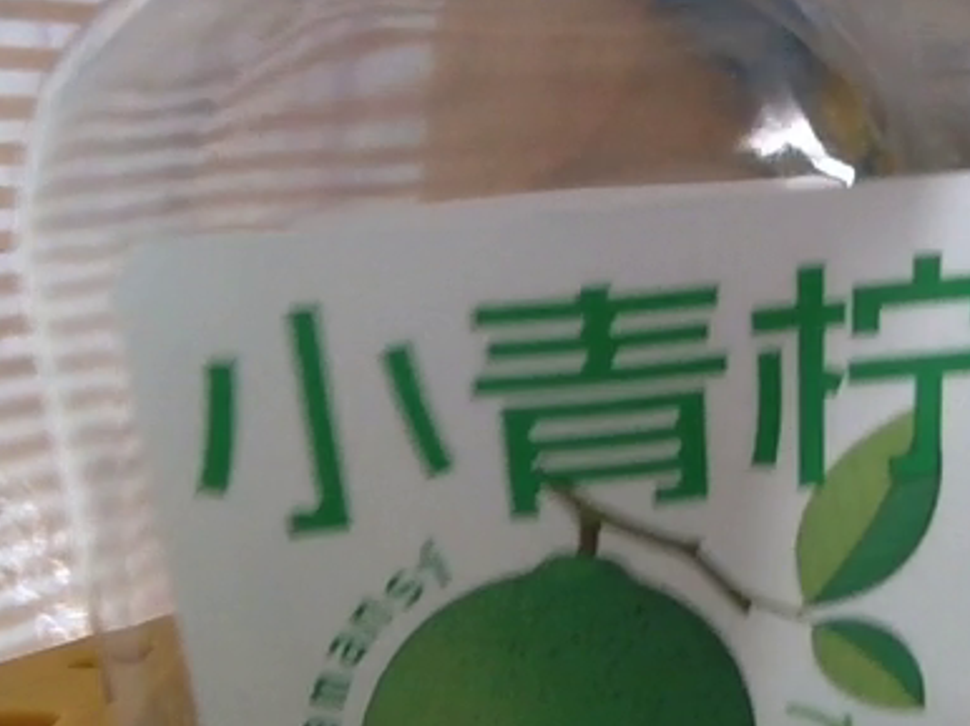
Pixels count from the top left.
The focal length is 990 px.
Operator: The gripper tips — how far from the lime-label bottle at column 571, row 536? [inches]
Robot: 1.5
